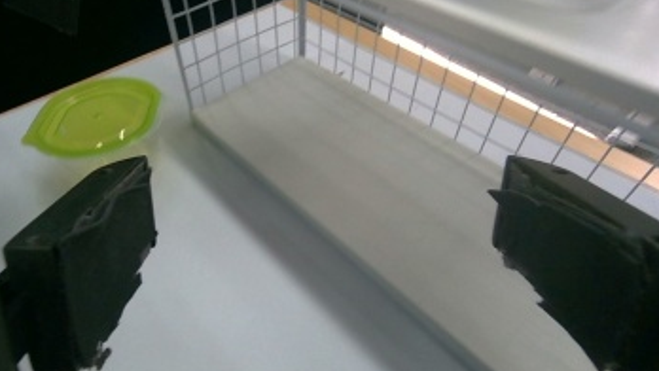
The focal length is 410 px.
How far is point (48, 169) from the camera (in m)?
0.381
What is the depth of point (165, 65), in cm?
49.8
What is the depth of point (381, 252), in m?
0.291
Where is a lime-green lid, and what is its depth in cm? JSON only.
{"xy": [91, 116], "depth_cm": 35.4}
